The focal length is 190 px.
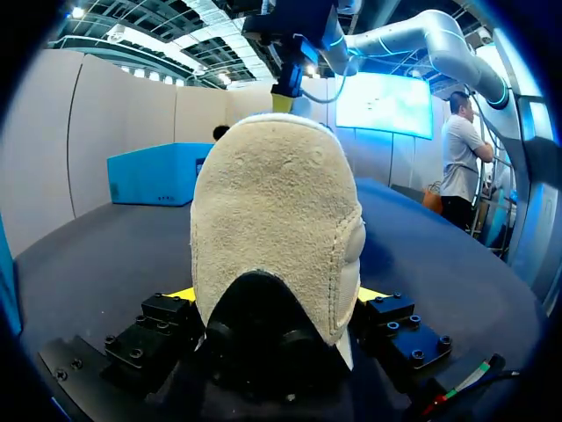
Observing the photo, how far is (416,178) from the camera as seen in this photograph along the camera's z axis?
161.9 centimetres

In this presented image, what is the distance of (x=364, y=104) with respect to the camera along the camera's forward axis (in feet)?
4.937

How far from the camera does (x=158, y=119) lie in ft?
5.512

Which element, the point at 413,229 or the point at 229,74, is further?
the point at 229,74

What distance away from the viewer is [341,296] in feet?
0.211

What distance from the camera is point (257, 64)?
3.505 m

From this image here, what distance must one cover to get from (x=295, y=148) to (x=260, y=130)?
0.015 meters

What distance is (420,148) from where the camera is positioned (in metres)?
1.464

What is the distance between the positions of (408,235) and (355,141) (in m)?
1.895

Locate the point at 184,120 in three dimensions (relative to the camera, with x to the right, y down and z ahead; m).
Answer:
(-1.255, -1.253, 2.016)

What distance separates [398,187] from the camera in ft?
4.475

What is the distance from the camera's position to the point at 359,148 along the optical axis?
1839 millimetres

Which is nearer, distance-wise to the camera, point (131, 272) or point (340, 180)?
point (340, 180)

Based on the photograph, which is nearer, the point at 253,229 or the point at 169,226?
the point at 253,229

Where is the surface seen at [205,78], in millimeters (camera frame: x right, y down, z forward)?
(-2029, -3777, 3832)

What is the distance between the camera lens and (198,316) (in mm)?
76

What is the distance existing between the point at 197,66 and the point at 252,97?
9.743 ft

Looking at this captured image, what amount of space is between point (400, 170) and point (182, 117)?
2776 mm

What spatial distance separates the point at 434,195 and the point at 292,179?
1.864 metres

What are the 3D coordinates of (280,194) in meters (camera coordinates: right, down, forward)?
(0.000, -0.007, 0.065)

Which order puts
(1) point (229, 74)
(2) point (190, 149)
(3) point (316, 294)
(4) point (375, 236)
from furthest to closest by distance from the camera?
(1) point (229, 74) → (2) point (190, 149) → (4) point (375, 236) → (3) point (316, 294)

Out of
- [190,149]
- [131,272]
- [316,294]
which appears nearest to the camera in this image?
[316,294]

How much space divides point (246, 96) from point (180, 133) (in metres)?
1.032
